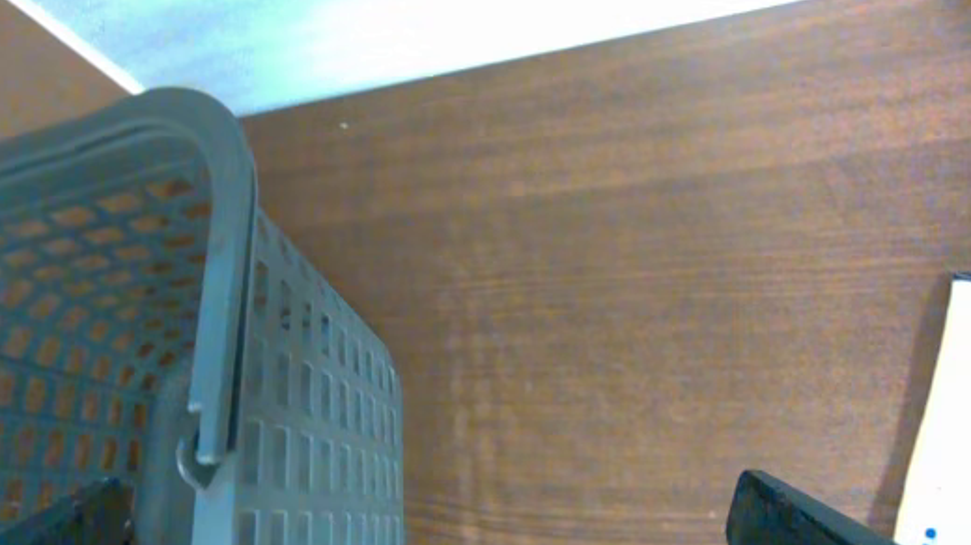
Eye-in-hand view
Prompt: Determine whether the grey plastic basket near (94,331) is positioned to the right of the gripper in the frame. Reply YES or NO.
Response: NO

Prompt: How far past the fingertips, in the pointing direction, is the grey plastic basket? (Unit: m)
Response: 0.320 metres

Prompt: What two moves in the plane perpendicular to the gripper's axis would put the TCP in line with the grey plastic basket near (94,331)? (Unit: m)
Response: left by 0.255 metres / down by 0.151 metres

